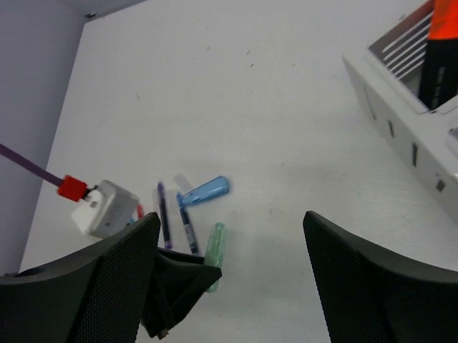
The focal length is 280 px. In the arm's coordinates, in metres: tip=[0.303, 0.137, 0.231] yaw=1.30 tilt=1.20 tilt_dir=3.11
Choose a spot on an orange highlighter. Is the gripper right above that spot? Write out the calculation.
Orange highlighter: pixel (439, 73)
Spot straight below the gripper: (332, 231)
Offset right in the image ≈ 0.116 m
Offset up in the image ≈ 0.111 m
Image right, in the arm's axes = (cos(yaw), sin(yaw)) = (cos(1.30), sin(1.30)) = (0.267, 0.964)
Image up, in the arm's axes = (-sin(yaw), cos(yaw)) = (-0.964, 0.267)
Move = offset right × image right + offset up × image up = 0.116 × (0.267, 0.964) + 0.111 × (-0.964, 0.267) = (-0.076, 0.141) m
Goal = tip + move = (0.303, 0.137) + (-0.076, 0.141) = (0.227, 0.278) m
Distance to move = √((-0.076)² + 0.141²) = 0.160 m
Lined up (within 0.02 m)? 0.160 ≥ 0.02, so no
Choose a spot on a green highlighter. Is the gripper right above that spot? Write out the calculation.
Green highlighter: pixel (217, 241)
Spot straight below the gripper: (332, 231)
Offset right in the image ≈ -0.137 m
Offset up in the image ≈ -0.009 m
Image right, in the arm's axes = (cos(yaw), sin(yaw)) = (cos(1.30), sin(1.30)) = (0.267, 0.964)
Image up, in the arm's axes = (-sin(yaw), cos(yaw)) = (-0.964, 0.267)
Move = offset right × image right + offset up × image up = -0.137 × (0.267, 0.964) + (-0.009) × (-0.964, 0.267) = (-0.028, -0.134) m
Goal = tip + move = (0.303, 0.137) + (-0.028, -0.134) = (0.275, 0.003) m
Distance to move = √((-0.028)² + (-0.134)²) = 0.137 m
Lined up (within 0.02 m)? 0.137 ≥ 0.02, so no
